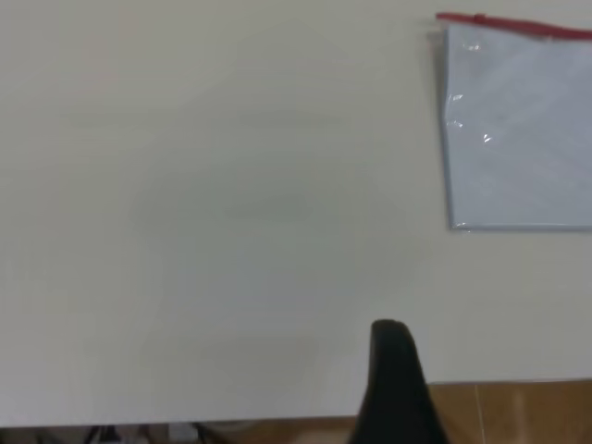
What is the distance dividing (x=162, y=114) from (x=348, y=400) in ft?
0.991

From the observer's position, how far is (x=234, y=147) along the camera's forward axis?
517mm

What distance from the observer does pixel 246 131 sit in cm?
52.3

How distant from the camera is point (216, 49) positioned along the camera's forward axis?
0.551m

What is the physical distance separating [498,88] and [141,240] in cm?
36.1

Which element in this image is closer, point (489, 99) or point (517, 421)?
point (489, 99)

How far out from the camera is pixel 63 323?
456 millimetres

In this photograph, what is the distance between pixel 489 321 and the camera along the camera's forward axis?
47.4cm

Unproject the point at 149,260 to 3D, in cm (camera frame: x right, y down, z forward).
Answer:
(-12.8, 2.7, 47.7)

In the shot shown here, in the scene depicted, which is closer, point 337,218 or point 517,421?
point 337,218

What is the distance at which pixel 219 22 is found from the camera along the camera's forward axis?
22.12 inches

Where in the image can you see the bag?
[524, 129]

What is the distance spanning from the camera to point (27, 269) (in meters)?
0.469

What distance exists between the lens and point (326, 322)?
0.467m

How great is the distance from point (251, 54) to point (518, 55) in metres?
0.261

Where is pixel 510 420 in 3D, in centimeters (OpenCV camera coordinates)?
(48.3, 44.6, 133.0)

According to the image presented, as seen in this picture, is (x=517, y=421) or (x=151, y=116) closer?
(x=151, y=116)

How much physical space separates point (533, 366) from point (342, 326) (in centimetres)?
15.7
